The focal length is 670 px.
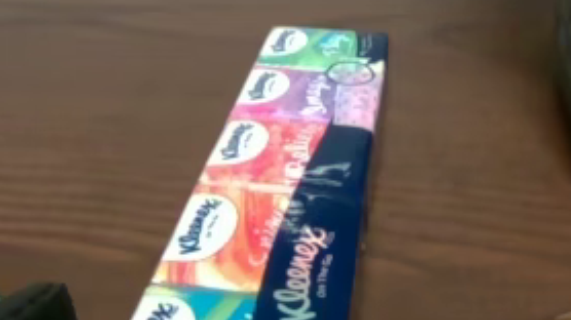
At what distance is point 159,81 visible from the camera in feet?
1.54

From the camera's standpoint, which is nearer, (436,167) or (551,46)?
(436,167)

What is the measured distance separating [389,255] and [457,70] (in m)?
0.19

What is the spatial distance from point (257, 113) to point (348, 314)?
0.414 feet

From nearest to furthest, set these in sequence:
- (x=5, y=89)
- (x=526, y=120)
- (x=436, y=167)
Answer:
(x=436, y=167), (x=526, y=120), (x=5, y=89)

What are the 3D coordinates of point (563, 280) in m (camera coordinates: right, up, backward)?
(0.135, -0.059, -0.313)

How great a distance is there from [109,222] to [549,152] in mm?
252

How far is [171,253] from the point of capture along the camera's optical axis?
0.27 m

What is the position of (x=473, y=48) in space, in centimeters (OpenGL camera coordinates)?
(14.5, 8.6, -49.6)

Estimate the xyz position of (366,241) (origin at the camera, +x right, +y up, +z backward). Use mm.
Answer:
(42, -41, -342)

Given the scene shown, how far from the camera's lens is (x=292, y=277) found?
252 mm

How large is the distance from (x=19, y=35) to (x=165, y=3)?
4.42 inches

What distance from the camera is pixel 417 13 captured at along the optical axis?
1.781 feet

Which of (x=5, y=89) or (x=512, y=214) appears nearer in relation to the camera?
(x=512, y=214)

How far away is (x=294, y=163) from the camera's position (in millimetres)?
305

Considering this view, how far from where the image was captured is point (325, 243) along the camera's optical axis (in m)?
0.27

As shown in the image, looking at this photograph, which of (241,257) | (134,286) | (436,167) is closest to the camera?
(241,257)

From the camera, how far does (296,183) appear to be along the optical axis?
0.961 ft

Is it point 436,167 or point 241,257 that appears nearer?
point 241,257

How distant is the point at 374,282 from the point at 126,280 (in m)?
0.12

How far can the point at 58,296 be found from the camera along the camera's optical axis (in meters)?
0.09

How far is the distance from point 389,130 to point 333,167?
0.12 metres

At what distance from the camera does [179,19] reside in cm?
54.3
